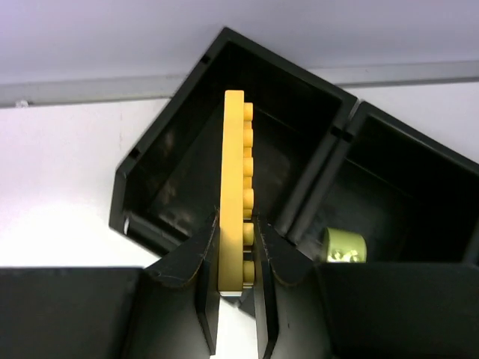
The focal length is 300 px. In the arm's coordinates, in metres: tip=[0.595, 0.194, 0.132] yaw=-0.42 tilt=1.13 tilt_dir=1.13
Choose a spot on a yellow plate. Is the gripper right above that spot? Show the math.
Yellow plate: at (235, 187)
Going straight down, the gripper lands at: (236, 219)
Offset right in the image ≈ -0.001 m
Offset up in the image ≈ 0.010 m
Image right, in the arm's axes = (cos(yaw), sin(yaw)) = (cos(-0.42), sin(-0.42)) = (0.913, -0.408)
Image up, in the arm's axes = (-sin(yaw), cos(yaw)) = (0.408, 0.913)
Move = offset right * image right + offset up * image up = -0.001 * (0.913, -0.408) + 0.010 * (0.408, 0.913) = (0.003, 0.010) m
Target = tip + move = (0.595, 0.194) + (0.003, 0.010) = (0.598, 0.204) m
Length of the move = sqrt(0.003^2 + 0.010^2) = 0.010 m
Lined up (within 0.02 m)? 0.010 < 0.02, so yes
